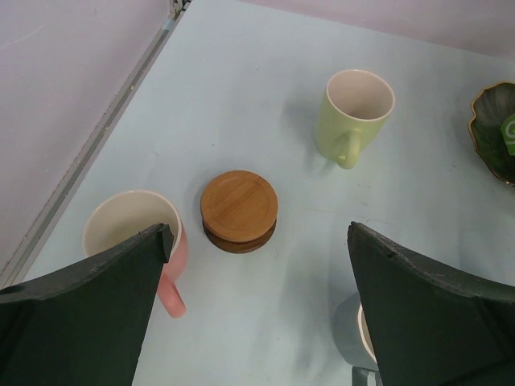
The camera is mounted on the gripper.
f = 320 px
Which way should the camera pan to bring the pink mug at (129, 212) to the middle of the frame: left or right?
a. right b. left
b.

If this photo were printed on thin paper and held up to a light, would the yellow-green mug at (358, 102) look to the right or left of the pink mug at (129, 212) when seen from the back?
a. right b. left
b.

